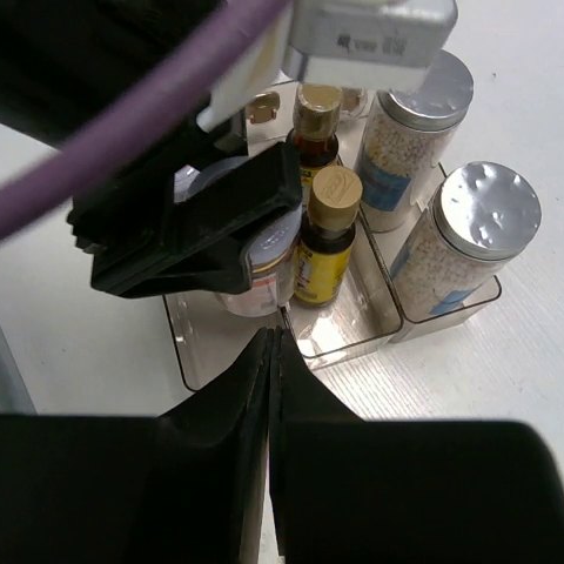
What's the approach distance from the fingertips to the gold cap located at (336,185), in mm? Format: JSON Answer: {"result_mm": 121}
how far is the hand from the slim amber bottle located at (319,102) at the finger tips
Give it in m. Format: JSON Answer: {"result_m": 0.173}
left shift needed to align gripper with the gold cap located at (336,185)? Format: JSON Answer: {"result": false}
